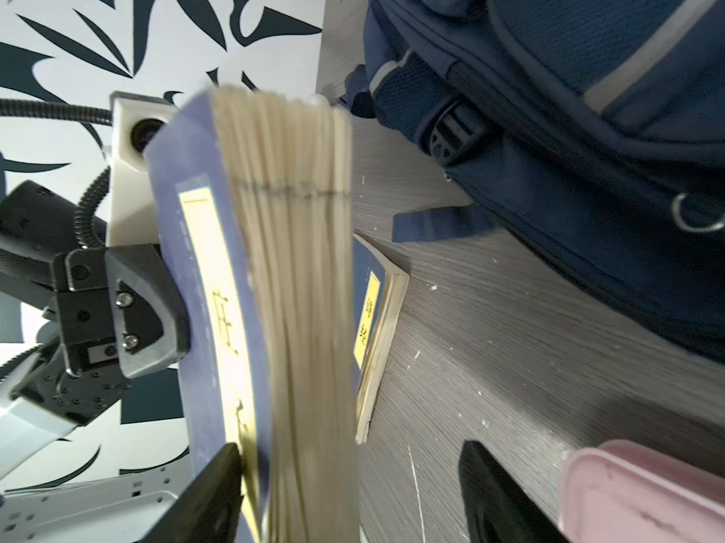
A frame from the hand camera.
[request] To aim at the pink case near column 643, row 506, must I shift up or down in what my camera sees?
A. down B. up
[reply] A
[request] With respect to the gripper, is the bag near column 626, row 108 located on the left or on the right?
A. right B. left
[reply] A
[request] Please report the left/right offset of the pink case from the gripper.
A. right 10 centimetres B. left 10 centimetres
[reply] A
[request] In the direction the gripper is pointing, how far off is the bag?
A. 3 centimetres B. 4 centimetres
[reply] B
[request] Estimate the distance from the camera to the pink case.
A. 12 centimetres B. 36 centimetres C. 20 centimetres
[reply] A
